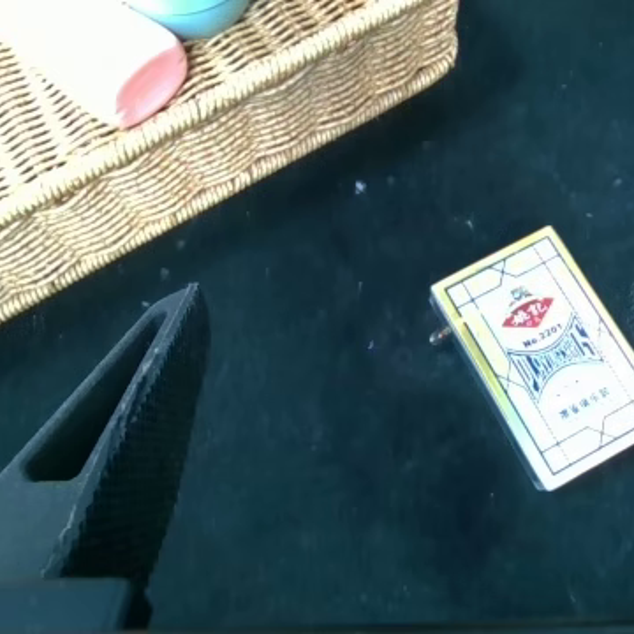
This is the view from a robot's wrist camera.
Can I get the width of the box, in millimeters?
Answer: 61 millimeters
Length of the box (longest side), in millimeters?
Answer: 97 millimeters
